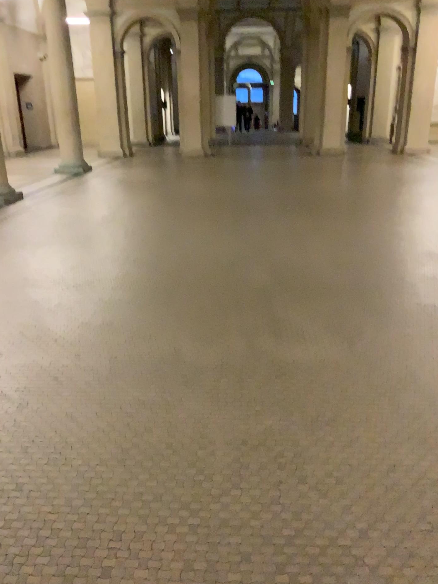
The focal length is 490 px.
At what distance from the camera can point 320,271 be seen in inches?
178

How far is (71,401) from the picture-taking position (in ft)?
8.57

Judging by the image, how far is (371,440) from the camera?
227 cm

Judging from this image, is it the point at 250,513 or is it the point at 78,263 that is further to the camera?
the point at 78,263

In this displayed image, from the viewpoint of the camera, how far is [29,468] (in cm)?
214

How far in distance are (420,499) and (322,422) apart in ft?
1.88

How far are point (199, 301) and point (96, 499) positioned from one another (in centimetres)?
209

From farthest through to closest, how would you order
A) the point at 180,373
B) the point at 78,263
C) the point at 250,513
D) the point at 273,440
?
the point at 78,263
the point at 180,373
the point at 273,440
the point at 250,513

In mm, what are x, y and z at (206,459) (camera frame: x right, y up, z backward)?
(-55, -735, -2174)

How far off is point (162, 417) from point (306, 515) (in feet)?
2.89

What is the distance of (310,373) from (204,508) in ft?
3.79

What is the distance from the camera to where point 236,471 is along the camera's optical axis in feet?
6.90

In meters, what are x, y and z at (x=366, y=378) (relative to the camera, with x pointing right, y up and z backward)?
(0.83, -0.48, -2.77)

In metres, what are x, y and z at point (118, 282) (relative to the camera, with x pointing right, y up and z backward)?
(-0.89, 0.08, -4.33)

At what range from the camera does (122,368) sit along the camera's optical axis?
2920 millimetres

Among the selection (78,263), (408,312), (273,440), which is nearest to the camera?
(273,440)

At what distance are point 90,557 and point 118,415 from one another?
2.73 feet

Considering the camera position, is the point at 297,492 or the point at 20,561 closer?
the point at 20,561

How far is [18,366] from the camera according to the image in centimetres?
296

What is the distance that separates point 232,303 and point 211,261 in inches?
42.4

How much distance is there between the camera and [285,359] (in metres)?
2.99

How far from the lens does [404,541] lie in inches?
69.4
